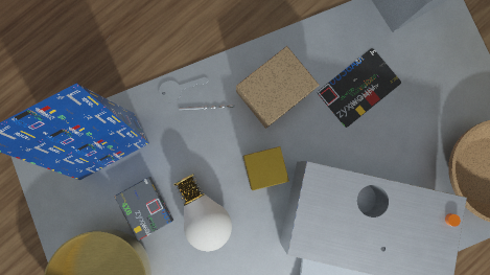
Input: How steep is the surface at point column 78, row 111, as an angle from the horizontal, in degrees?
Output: 79
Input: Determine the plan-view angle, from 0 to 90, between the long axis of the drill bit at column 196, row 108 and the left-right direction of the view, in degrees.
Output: 3
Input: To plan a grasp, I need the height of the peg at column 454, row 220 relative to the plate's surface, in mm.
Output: 8
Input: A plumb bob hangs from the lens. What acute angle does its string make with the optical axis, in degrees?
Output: 3
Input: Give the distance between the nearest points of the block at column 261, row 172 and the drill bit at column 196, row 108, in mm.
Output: 57
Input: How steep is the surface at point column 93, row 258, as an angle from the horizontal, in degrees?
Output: 0
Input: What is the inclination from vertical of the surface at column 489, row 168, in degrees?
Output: 90
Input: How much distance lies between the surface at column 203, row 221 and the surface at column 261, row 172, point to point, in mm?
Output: 79
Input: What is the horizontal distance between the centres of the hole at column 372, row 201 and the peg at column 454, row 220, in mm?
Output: 78
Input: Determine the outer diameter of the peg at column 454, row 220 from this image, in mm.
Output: 12
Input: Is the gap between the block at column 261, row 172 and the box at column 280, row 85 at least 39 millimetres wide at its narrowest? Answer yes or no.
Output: no
